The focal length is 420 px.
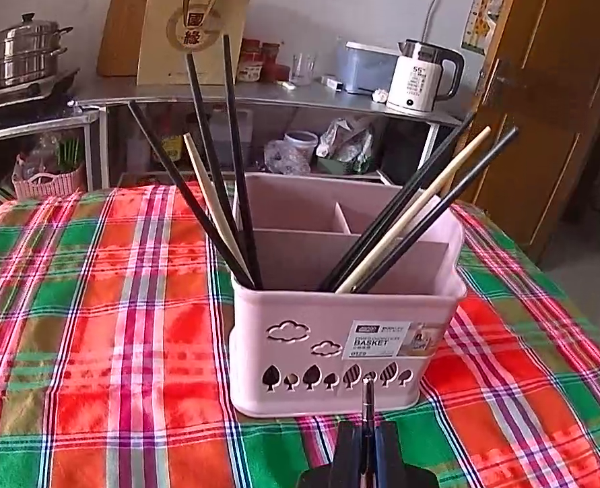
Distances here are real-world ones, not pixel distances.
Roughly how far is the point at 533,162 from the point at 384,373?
1.574m

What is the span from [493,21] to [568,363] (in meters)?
1.310

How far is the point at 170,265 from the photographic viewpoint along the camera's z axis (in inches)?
16.52

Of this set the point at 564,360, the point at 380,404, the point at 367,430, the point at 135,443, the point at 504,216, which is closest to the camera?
the point at 367,430

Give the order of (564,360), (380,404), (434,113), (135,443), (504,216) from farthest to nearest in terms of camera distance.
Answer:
(504,216) > (434,113) > (564,360) > (380,404) > (135,443)

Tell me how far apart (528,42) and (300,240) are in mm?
1382

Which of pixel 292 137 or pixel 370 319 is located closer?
pixel 370 319

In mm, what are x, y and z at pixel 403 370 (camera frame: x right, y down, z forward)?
(73, 90, 279)

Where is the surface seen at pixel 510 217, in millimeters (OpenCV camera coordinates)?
(894, -144, 1631)

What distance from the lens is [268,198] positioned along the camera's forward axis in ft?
0.972

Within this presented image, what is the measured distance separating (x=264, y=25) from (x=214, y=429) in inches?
58.39

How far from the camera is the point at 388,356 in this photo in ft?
0.877

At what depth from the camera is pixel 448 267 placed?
27.3cm

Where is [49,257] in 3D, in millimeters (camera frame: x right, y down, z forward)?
(-285, 1, 408)

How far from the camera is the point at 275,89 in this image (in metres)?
1.272

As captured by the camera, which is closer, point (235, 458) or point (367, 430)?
point (367, 430)

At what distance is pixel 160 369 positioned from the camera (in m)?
0.299

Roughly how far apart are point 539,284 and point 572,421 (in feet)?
0.790

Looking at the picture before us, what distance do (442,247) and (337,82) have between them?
4.242 feet

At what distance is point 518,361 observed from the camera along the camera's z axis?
0.352m

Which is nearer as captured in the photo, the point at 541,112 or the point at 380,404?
the point at 380,404

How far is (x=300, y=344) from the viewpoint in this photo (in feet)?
0.826

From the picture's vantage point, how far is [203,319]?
0.352 meters
